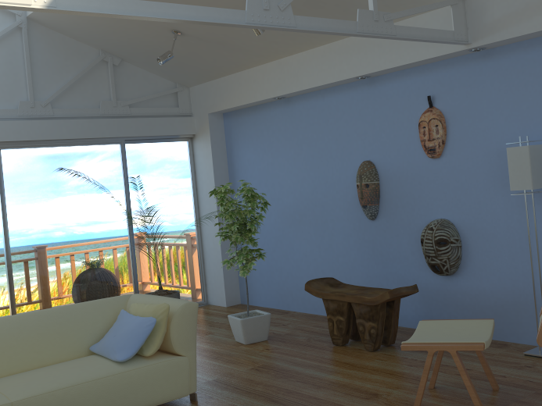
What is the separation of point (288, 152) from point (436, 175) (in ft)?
6.29

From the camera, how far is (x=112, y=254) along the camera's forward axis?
7.51 m

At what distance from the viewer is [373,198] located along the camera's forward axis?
6.08m

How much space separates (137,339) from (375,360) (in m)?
1.77

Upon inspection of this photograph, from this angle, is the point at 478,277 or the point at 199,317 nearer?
the point at 478,277

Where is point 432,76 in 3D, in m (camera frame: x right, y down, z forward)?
(1.30, -1.02, 5.50)

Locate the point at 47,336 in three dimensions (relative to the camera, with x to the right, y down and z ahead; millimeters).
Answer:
(-1446, 867, 4591)

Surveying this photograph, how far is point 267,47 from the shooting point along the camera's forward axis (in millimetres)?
6496

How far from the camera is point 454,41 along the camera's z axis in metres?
4.81

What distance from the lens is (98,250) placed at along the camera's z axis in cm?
742

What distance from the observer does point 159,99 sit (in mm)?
7929

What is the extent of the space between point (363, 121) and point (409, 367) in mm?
2324

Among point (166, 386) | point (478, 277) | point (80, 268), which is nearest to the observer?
point (166, 386)

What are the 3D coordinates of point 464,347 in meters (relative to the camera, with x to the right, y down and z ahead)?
(1.01, 0.76, 3.63)

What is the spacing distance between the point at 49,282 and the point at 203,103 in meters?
2.54

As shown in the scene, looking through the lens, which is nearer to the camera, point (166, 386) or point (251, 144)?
point (166, 386)

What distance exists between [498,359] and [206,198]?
4.16 meters

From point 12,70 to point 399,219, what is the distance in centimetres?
408

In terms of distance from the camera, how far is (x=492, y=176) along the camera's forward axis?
5.14m

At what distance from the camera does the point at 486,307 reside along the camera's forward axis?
530cm

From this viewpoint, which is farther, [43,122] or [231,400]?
[43,122]

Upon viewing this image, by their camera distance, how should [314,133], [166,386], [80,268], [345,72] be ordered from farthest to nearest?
[80,268], [314,133], [345,72], [166,386]

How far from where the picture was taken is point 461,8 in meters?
4.92
